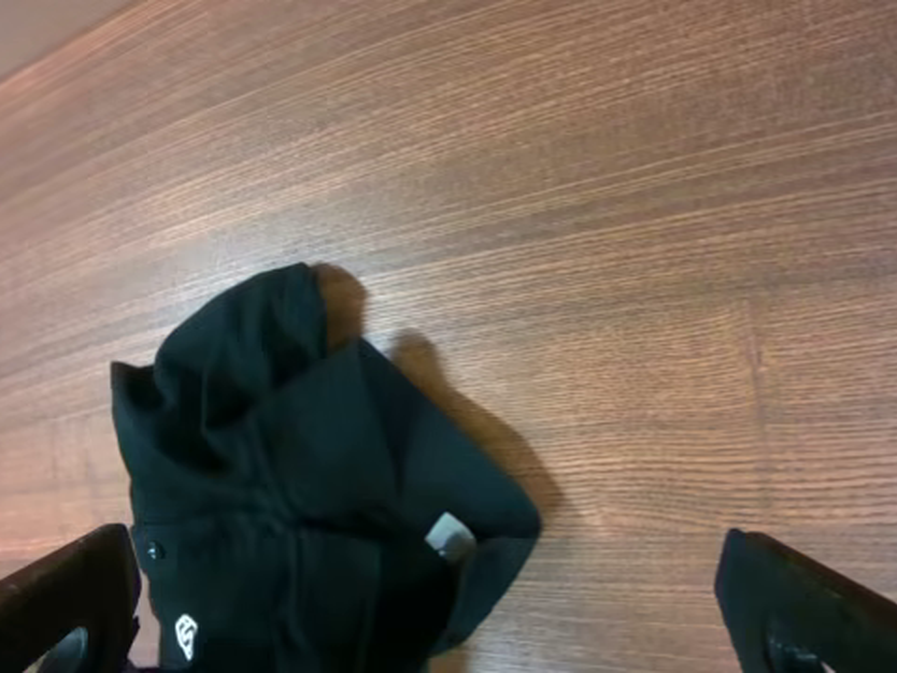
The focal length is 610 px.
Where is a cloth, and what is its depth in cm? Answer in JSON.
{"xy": [303, 466], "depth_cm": 32.4}
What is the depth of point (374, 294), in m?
0.346
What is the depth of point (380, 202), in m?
0.344
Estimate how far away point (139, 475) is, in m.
0.341
